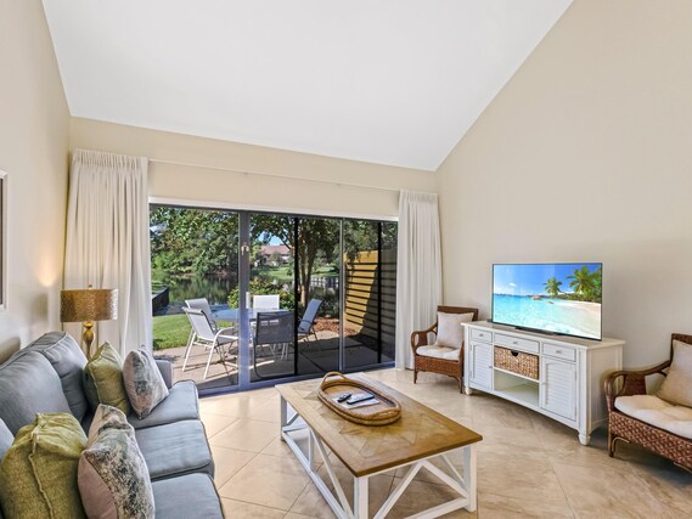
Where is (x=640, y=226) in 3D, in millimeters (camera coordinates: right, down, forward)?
(2362, -263, 2951)

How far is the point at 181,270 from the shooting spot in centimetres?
375

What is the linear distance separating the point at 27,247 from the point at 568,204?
4.27m

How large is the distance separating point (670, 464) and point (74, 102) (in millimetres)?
5322

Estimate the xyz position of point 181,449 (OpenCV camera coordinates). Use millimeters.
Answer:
(-817, 945, 1860)

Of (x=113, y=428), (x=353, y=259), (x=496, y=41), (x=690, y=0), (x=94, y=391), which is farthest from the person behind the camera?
(x=353, y=259)

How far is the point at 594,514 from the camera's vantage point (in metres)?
1.99

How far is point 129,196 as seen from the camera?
339cm

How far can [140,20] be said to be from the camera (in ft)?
9.11

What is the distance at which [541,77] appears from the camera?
367cm

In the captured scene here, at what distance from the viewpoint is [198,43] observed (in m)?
3.01

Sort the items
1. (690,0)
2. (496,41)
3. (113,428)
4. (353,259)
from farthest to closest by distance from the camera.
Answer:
(353,259), (496,41), (690,0), (113,428)

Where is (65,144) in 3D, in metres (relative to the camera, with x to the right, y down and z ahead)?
(-2.38, -0.98, 3.17)

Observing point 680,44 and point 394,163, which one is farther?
point 394,163

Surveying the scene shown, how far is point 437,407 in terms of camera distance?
3.53m

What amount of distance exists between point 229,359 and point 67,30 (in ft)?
10.3

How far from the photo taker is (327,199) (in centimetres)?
436

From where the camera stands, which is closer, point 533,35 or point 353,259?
point 533,35

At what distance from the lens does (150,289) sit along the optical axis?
3495 millimetres

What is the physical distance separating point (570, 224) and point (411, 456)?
2774 mm

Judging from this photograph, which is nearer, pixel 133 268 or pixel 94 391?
pixel 94 391

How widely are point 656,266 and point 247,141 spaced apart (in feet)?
12.6

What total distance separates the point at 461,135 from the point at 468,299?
2053 millimetres
